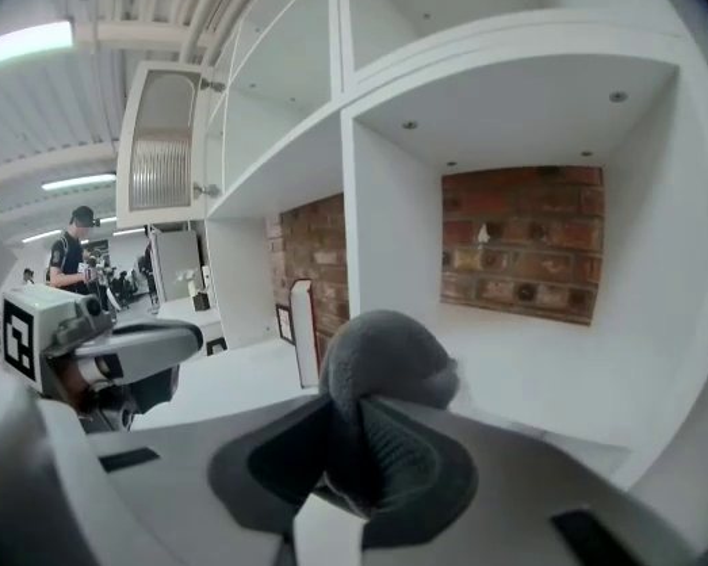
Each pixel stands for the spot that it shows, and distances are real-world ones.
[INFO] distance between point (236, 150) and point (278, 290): 668mm
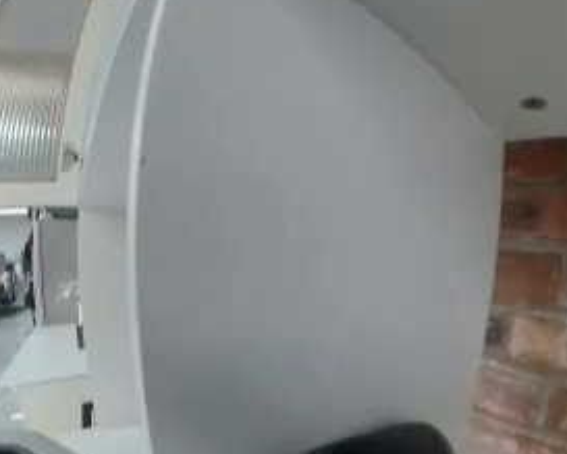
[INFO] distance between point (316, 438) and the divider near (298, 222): 84mm
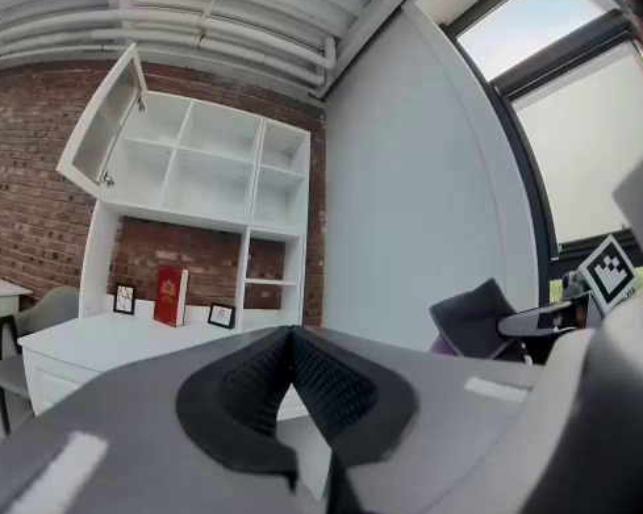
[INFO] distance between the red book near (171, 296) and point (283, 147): 1137mm
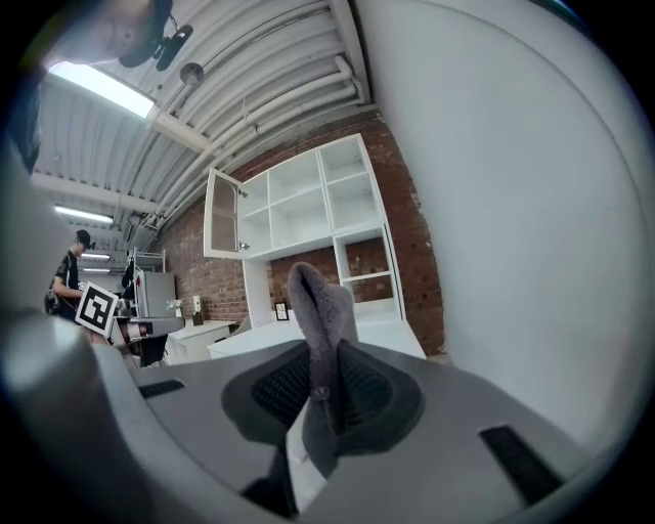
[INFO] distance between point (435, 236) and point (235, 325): 1964mm
